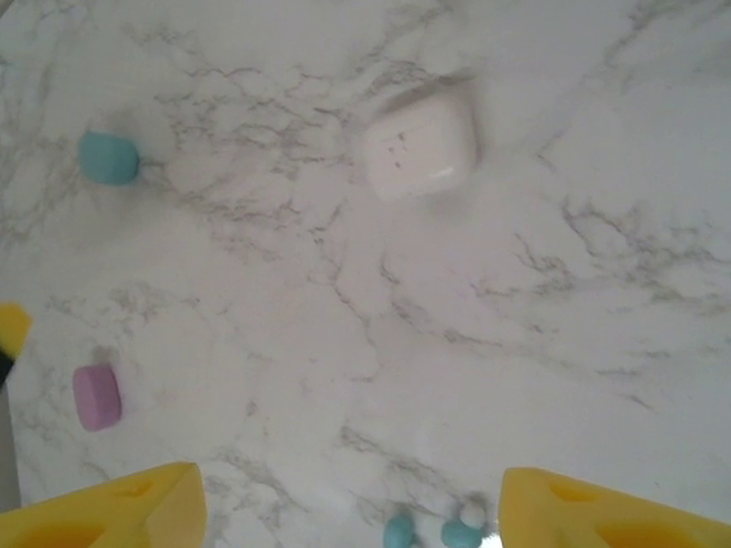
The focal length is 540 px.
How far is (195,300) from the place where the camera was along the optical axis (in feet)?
1.318

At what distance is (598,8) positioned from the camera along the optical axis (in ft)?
0.737

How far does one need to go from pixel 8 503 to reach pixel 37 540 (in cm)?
79.0

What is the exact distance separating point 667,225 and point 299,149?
0.204 metres

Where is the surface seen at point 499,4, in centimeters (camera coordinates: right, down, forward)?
(6.1, -12.3, 24.9)

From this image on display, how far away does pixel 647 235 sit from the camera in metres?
0.219

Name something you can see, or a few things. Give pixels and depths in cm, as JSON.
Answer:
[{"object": "shut white case", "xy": [418, 150], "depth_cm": 25.6}, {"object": "teal case", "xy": [111, 158], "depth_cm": 41.8}, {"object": "pink case", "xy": [94, 397], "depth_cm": 46.2}]

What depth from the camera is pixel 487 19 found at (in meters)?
0.253

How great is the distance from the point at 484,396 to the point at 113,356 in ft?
1.188

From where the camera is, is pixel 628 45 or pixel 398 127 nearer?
pixel 628 45

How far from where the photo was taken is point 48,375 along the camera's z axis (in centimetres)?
57.1

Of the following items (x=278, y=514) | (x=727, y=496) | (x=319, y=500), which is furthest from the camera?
(x=278, y=514)

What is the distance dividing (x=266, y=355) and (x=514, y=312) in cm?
17.5

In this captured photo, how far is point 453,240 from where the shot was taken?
10.64 inches

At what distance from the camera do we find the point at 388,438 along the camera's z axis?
0.990 ft

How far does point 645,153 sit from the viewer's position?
217mm

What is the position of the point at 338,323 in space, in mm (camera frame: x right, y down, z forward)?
(-16, 30, 318)

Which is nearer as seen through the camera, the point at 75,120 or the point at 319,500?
the point at 319,500
